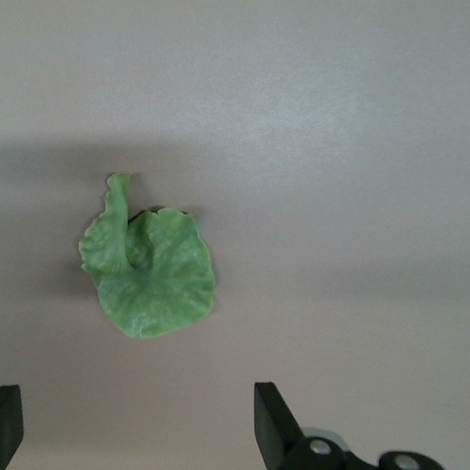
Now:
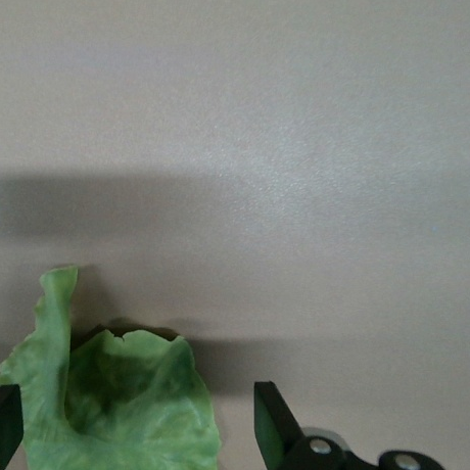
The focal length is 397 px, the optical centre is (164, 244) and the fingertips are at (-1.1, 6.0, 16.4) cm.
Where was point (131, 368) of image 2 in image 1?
[162, 232]
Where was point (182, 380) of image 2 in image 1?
[192, 243]
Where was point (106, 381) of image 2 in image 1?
[148, 239]
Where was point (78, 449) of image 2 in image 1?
[131, 280]
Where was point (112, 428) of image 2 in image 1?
[151, 268]
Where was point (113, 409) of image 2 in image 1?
[152, 256]
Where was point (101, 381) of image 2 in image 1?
[145, 239]
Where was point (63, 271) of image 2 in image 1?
[122, 174]
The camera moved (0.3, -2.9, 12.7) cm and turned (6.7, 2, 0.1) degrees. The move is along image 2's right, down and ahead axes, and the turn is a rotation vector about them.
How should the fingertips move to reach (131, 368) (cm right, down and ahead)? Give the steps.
Same point in image 1: (162, 232)
Lens distortion: small
Without the rotation = (162, 232) rotated by (-6.7, -2, -0.1) degrees = (148, 279)
Shift in y = 279 - 368 = -89 px
Pixels from centre = 279 - 244 = 35 px
Depth = (focal length · move down - pixels from centre · move ahead) / shift = (397 · (-2.9) - 35 · 12.7) / (-89) = (-1151.3 - 444.5) / (-89) = -1595.8 / (-89) = 17.9 cm
Right of the camera = (x - centre x) · depth / focal length = (131 - 164) · 17.9 / 397 = -1.5 cm
Down from the camera = (y - centre y) · depth / focal length = (368 - 244) · 17.9 / 397 = 5.6 cm
From the fingertips = (right, down, depth) - fingertips = (-1.5, 5.6, 17.9) - (-1.1, 6.0, 16.4) = (-0.4, -0.4, 1.5) cm
Would the fingertips close on that exact spot? no
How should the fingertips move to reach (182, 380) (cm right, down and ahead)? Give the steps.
Same point in image 1: (192, 243)
Lens distortion: small
Without the rotation = (192, 243) rotated by (-6.7, -2, -0.1) degrees = (178, 290)
Shift in y = 290 - 380 = -90 px
Pixels from centre = 290 - 244 = 46 px
Depth = (focal length · move down - pixels from centre · move ahead) / shift = (397 · (-2.9) - 46 · 12.7) / (-90) = (-1151.3 - 584.2) / (-90) = -1735.5 / (-90) = 19.3 cm
Right of the camera = (x - centre x) · depth / focal length = (182 - 164) · 19.3 / 397 = 0.9 cm
Down from the camera = (y - centre y) · depth / focal length = (380 - 244) · 19.3 / 397 = 6.6 cm
From the fingertips = (right, down, depth) - fingertips = (0.9, 6.6, 19.3) - (-1.1, 6.0, 16.4) = (2.0, 0.6, 2.9) cm
Would the fingertips close on that exact spot? no
